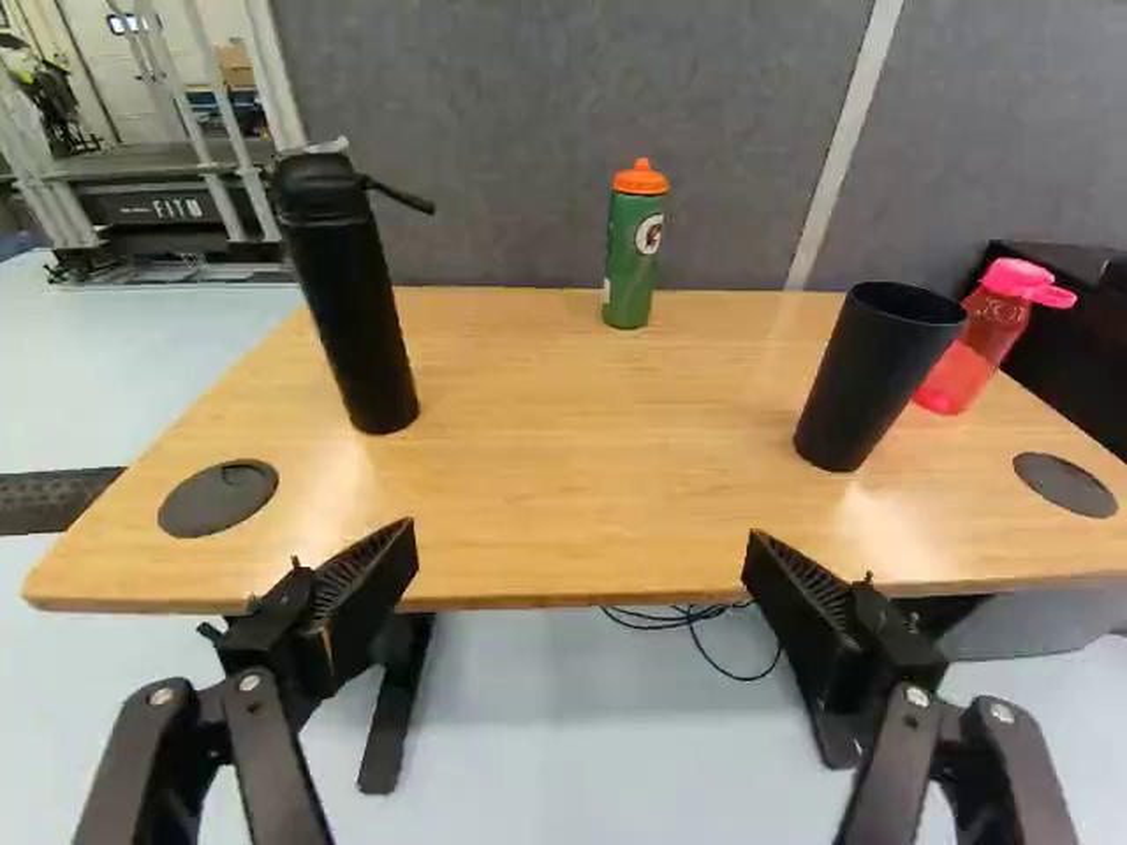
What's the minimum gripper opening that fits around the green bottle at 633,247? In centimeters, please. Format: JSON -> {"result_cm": 7.3}
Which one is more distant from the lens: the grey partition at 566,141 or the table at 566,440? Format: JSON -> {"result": "grey partition"}
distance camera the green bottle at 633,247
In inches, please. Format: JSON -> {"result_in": 22.5}
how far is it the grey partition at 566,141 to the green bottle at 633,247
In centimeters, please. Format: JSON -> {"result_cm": 23.5}
